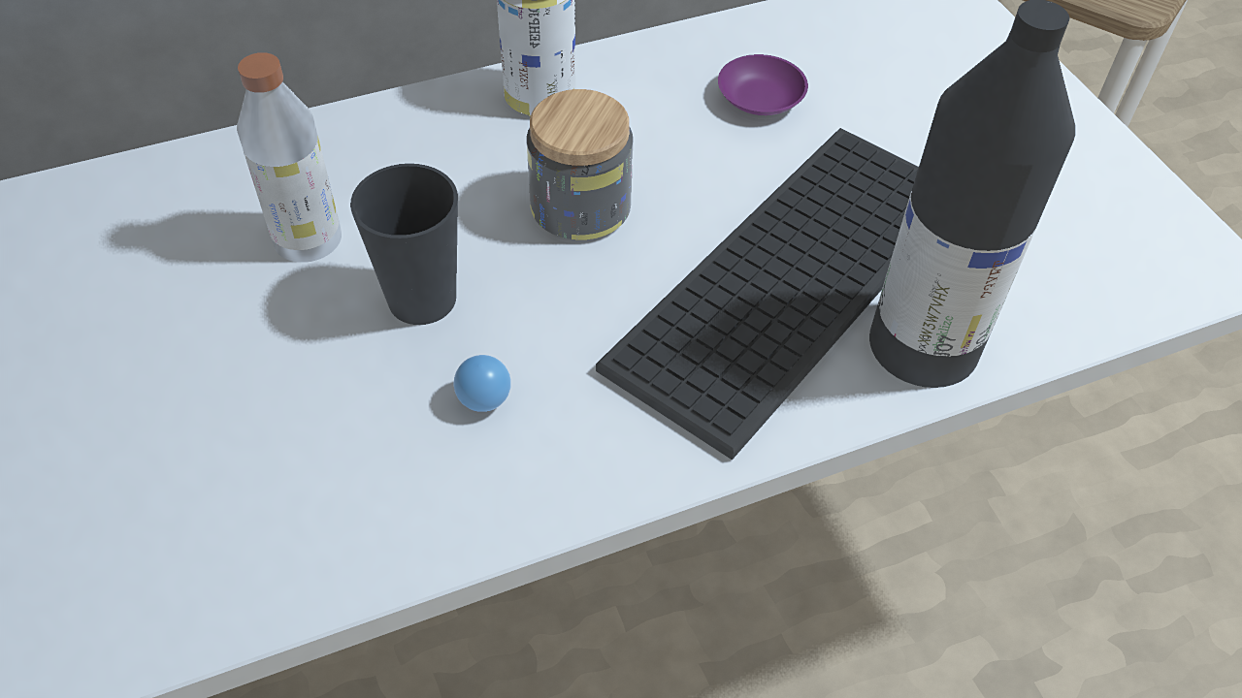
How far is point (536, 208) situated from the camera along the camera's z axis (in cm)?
97.3

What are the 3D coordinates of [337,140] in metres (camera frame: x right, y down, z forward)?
(-0.262, -0.193, 1.055)

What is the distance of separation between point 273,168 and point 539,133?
0.684 ft

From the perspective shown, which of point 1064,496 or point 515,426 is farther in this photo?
point 1064,496

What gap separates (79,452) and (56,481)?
0.087ft

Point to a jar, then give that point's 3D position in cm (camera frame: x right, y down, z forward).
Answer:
(579, 164), at (-3.3, -14.7, 91.0)

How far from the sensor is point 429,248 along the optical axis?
0.84m

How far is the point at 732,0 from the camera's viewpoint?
1.40m

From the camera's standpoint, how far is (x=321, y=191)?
0.92m

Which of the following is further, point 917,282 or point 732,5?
point 732,5

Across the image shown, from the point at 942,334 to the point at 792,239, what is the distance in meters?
0.18

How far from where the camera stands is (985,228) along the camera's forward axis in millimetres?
752

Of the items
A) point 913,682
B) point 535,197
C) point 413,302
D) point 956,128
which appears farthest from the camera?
point 913,682

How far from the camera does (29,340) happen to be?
90.2 centimetres

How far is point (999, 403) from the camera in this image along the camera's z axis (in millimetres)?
893

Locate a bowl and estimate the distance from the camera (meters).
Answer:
(763, 84), 1.110 meters

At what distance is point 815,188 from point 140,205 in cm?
59.2

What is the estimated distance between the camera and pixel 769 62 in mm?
1113

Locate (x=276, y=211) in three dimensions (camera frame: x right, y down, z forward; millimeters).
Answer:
(-276, -110, 915)
